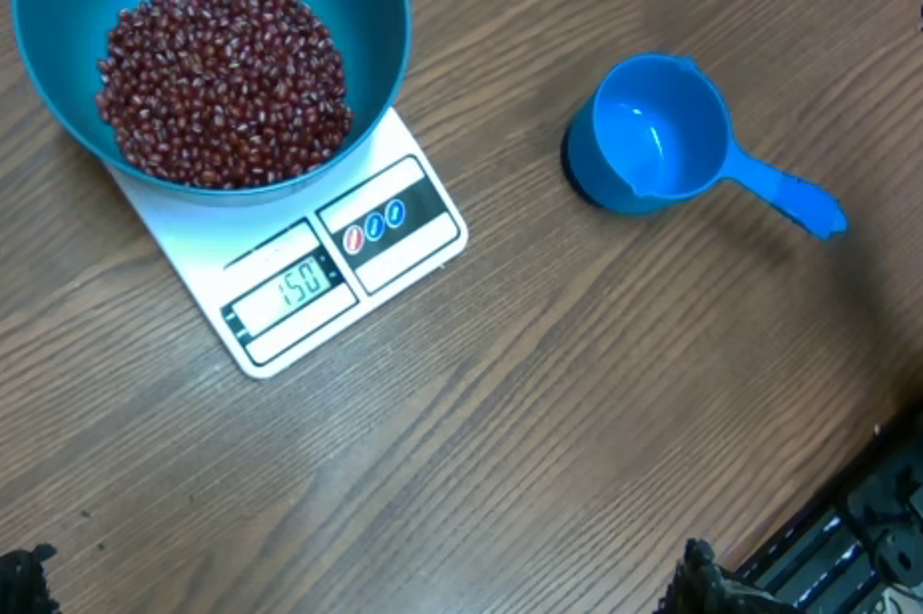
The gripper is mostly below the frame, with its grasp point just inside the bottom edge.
- How far ahead, along the approach direction, is the display at (282, 294) from the gripper fingers?
- approx. 0.262m
- Is the display at (282, 294) located at the right of the gripper, in this picture?
- no
